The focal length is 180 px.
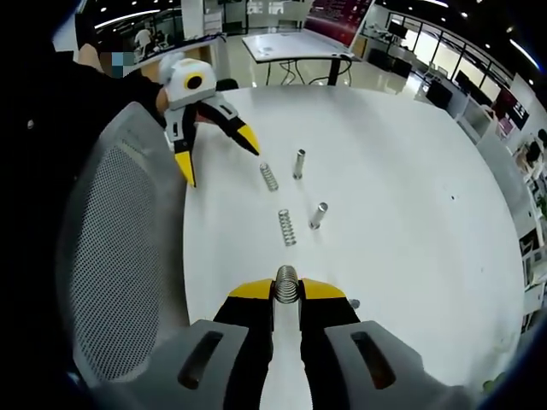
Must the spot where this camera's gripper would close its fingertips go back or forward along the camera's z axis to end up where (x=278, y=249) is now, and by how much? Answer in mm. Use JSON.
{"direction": "forward", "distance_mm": 117}

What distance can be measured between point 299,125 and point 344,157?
12.8 centimetres

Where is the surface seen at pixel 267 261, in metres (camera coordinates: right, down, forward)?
(-0.018, 0.079, 0.234)

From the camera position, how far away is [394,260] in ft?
0.77

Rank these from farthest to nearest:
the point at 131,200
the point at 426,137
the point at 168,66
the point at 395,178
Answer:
the point at 426,137
the point at 395,178
the point at 131,200
the point at 168,66

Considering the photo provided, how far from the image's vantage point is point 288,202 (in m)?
0.28

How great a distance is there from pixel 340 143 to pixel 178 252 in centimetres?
37.9

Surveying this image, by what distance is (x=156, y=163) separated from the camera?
0.26m

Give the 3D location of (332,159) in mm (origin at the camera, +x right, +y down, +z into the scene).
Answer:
(101, -84, 332)

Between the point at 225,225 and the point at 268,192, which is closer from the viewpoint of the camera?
the point at 225,225

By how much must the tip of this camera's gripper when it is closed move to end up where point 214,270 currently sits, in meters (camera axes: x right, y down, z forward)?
(-0.094, 0.031, 0.099)

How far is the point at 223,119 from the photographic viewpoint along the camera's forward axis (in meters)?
0.24

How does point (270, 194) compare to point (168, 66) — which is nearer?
point (168, 66)

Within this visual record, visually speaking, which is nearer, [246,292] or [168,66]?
[246,292]

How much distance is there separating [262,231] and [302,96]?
1.370 ft

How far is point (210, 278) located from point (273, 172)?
7.78 inches

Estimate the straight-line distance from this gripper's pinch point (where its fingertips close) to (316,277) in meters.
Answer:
0.12

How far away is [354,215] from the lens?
10.71 inches

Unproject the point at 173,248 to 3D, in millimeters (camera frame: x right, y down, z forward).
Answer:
(-178, 76, 259)

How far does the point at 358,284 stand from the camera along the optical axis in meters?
0.22

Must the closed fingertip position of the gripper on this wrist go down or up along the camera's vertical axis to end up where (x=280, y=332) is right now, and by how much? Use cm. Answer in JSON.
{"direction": "down", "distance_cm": 10.2}

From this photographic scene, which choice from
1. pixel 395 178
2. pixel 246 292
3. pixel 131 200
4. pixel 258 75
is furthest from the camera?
pixel 258 75

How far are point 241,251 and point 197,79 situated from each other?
24.4 centimetres

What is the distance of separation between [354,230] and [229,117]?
252 mm

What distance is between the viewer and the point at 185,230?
9.94 inches

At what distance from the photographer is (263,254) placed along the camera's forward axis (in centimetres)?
23.9

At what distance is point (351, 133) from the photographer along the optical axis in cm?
37.9
